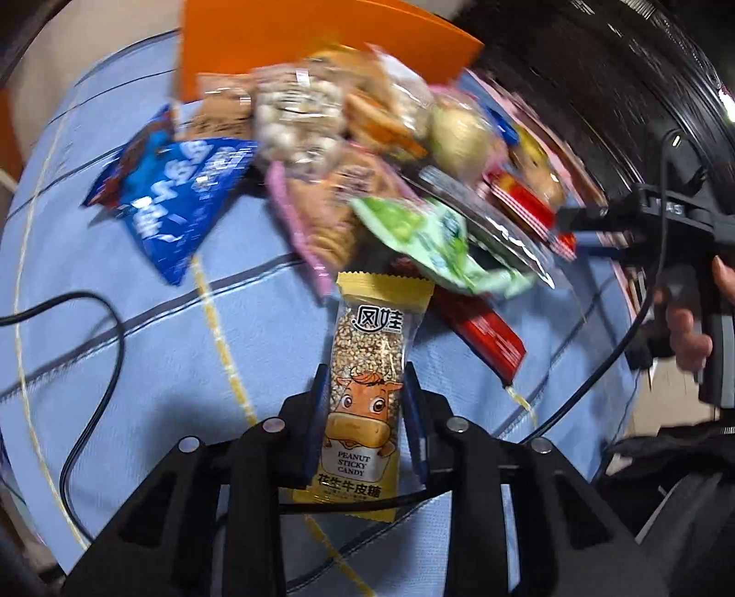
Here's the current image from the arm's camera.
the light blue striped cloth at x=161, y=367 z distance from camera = 4.5 in
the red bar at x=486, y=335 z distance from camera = 6.7 in
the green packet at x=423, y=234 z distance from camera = 5.0 in
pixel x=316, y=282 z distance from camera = 5.7 in
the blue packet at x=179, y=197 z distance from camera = 4.7 in
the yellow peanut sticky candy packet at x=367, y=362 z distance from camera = 4.5 in
